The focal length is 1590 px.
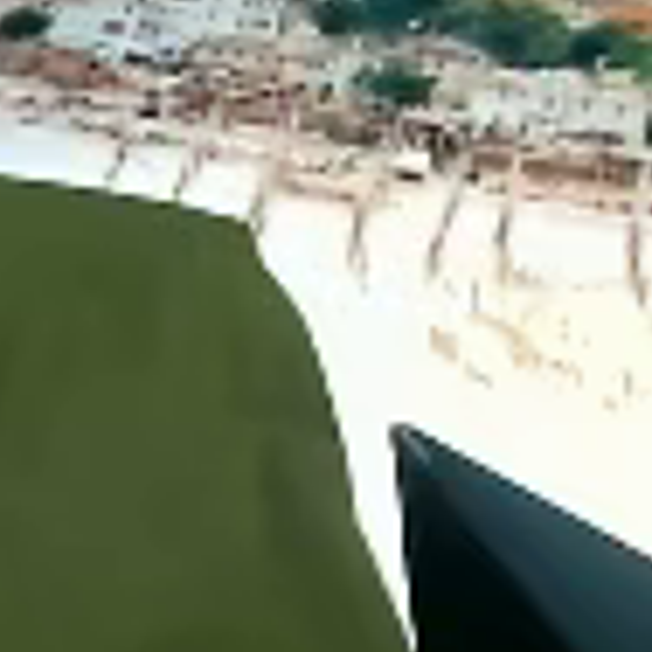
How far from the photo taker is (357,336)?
0.549 metres

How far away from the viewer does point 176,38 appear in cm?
60.1

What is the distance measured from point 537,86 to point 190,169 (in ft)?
0.417

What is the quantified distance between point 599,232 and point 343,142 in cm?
9.5

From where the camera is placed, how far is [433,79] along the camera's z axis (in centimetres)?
58.9

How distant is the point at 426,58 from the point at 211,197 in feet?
0.312

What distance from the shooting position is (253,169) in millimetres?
578

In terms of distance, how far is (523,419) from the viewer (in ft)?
1.752

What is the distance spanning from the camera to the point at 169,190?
0.574 metres

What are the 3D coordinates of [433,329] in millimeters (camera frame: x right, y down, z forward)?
(36, 1, 549)

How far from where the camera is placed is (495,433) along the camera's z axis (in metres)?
0.532

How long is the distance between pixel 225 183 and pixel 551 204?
114 mm

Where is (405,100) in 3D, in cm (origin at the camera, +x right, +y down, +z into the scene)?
(2.8, -8.2, 58.6)

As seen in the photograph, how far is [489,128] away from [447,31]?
0.144 ft

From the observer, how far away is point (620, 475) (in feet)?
1.721

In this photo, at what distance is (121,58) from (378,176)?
0.362 feet

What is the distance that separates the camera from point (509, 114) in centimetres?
58.1

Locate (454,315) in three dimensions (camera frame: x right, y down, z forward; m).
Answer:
(0.043, -0.004, 0.551)
